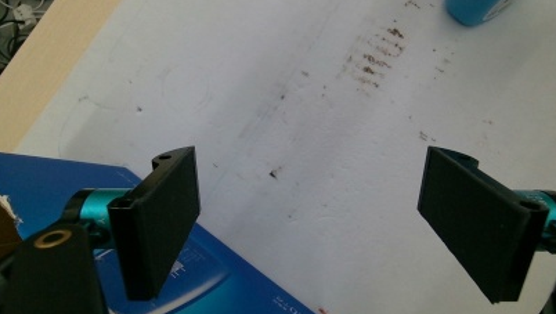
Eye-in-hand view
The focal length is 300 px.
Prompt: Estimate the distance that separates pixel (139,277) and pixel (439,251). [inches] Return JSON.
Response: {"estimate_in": 10.4}

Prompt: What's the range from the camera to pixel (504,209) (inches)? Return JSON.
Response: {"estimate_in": 2.8}

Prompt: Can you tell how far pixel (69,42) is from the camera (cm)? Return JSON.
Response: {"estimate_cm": 33.7}

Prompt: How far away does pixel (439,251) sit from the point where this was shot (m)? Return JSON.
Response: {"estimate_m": 0.263}

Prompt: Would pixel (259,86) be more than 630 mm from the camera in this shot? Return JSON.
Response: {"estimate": false}

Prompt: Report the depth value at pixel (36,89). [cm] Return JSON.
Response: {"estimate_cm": 33.5}

